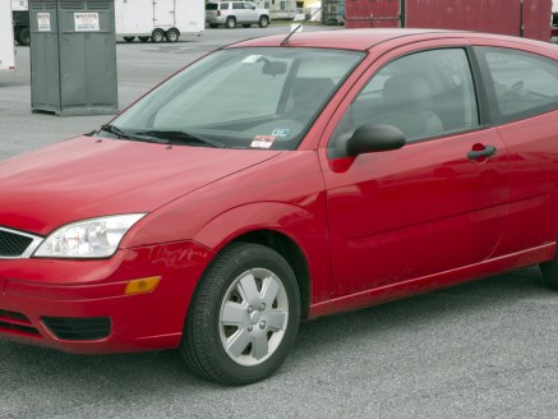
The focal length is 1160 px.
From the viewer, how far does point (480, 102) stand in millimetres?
6243

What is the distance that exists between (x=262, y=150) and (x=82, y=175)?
0.84 meters

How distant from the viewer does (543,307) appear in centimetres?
660

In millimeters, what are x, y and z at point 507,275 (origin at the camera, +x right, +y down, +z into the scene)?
(1457, 419, 7434)

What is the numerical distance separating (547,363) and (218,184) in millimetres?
1806

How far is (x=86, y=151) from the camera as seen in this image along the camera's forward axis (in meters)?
5.69

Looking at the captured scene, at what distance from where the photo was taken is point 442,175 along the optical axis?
587cm

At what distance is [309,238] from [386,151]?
648 mm

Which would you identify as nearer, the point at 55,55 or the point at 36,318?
the point at 36,318

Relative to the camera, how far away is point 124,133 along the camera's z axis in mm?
5983

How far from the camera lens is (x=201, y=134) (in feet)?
18.6

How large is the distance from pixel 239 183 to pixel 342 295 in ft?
2.84

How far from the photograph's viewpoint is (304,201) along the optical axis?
5263 mm

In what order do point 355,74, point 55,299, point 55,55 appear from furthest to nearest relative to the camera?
point 55,55, point 355,74, point 55,299

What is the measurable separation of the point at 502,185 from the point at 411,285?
0.79 metres

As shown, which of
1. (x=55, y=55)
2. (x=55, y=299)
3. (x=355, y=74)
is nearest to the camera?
(x=55, y=299)

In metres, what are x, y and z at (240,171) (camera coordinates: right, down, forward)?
(-0.17, -0.17, 5.13)

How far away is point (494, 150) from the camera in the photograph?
6140 mm

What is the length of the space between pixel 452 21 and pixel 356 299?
30674 millimetres

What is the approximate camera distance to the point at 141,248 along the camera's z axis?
4704 mm

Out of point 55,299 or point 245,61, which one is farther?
point 245,61

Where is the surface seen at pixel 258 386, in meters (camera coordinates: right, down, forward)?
(-0.09, 0.78, 5.14)
